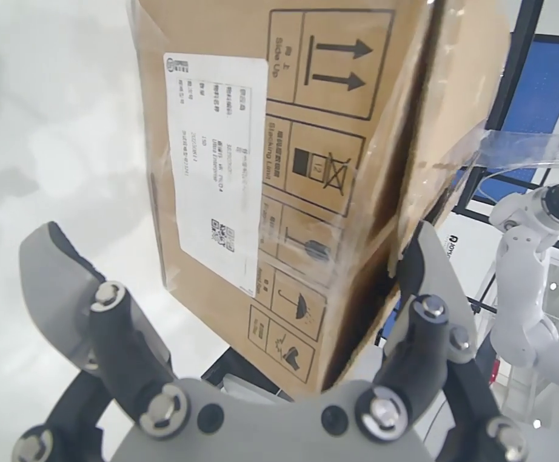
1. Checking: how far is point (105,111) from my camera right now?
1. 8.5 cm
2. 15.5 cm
2.
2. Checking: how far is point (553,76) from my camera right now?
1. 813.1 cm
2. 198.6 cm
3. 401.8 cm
2.
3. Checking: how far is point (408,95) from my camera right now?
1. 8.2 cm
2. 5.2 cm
1.
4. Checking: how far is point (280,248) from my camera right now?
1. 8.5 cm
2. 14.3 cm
2.
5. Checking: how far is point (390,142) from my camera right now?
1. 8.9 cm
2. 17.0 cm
1.
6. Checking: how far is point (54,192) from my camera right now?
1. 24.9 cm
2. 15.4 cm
2.
